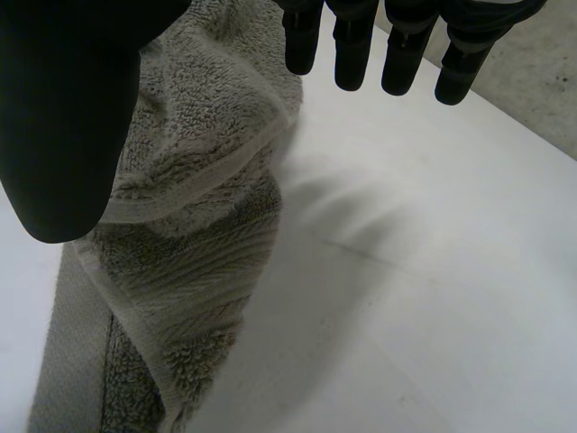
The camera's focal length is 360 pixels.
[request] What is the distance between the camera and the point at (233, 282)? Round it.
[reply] around 16 centimetres
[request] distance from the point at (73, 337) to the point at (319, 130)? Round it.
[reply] around 23 centimetres
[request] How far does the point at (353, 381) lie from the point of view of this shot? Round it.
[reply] around 15 centimetres
